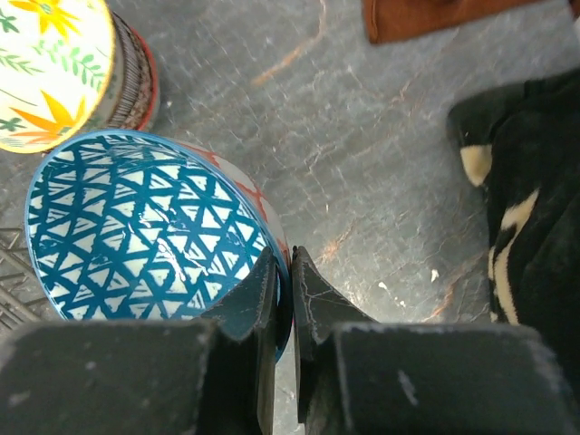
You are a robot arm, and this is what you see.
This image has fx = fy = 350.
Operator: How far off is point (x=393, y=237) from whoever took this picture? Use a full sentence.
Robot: The camera sees point (x=393, y=237) at a depth of 31.9cm.
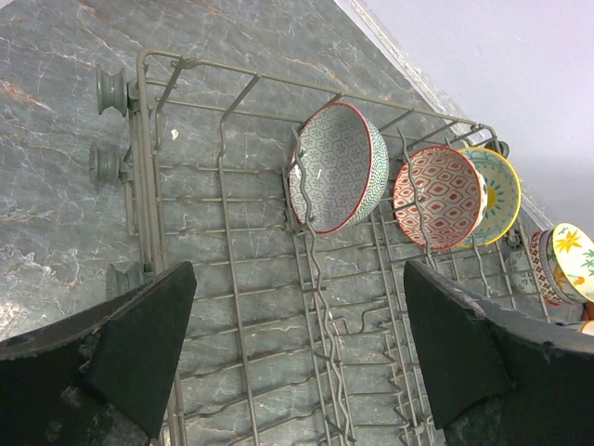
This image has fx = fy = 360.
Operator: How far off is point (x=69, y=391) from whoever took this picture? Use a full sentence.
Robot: The camera sees point (x=69, y=391) at a depth of 7.5cm.
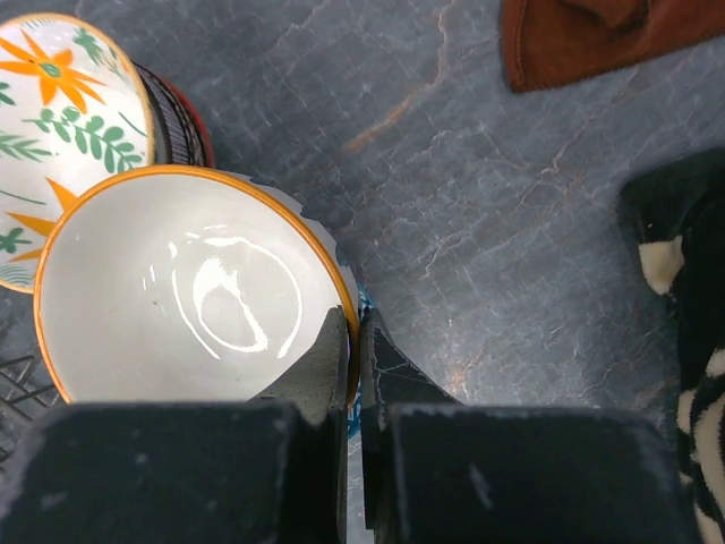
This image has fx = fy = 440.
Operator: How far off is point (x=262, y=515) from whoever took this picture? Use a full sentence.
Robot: The camera sees point (x=262, y=515) at a depth of 3.0cm.
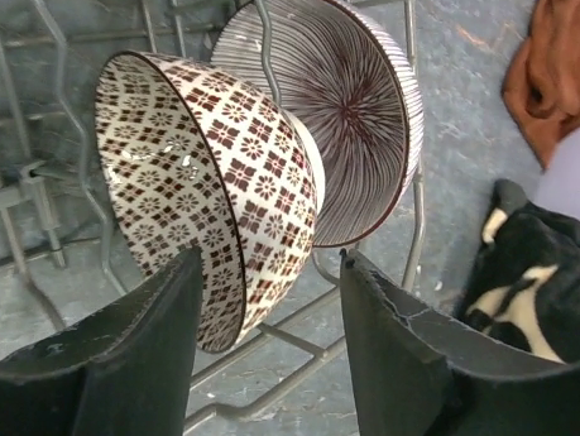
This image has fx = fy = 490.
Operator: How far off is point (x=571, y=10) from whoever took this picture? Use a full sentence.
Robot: The camera sees point (x=571, y=10) at a depth of 55.0cm.
